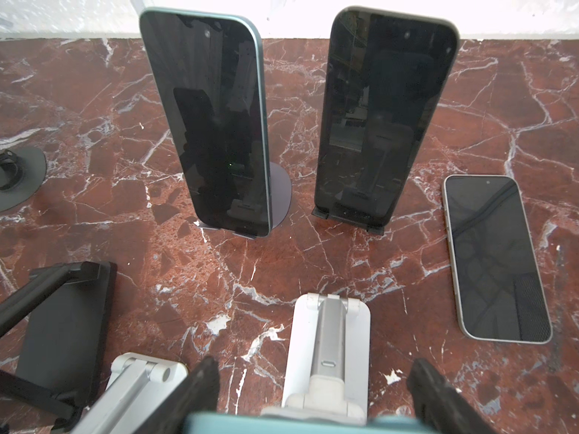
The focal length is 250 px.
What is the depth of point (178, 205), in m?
0.28
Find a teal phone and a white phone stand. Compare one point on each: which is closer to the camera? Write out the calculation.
Teal phone: at (311, 429), depth ≈ 6.2 cm
White phone stand: at (328, 340), depth ≈ 17.6 cm
Compare the depths: 6.2 < 17.6
Closer: teal phone
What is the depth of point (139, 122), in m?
0.32
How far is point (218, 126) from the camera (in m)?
0.17
